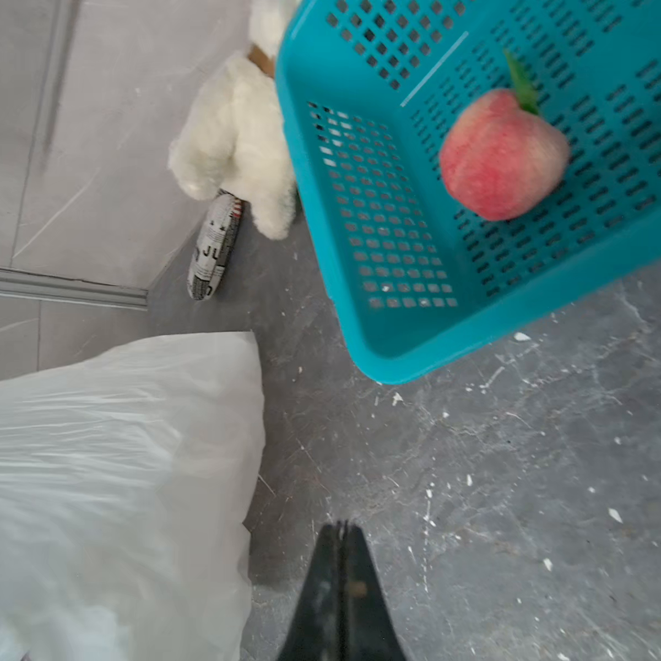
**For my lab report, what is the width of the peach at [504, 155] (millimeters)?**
Approximately 64 mm.

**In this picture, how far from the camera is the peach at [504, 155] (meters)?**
Approximately 0.197 m.

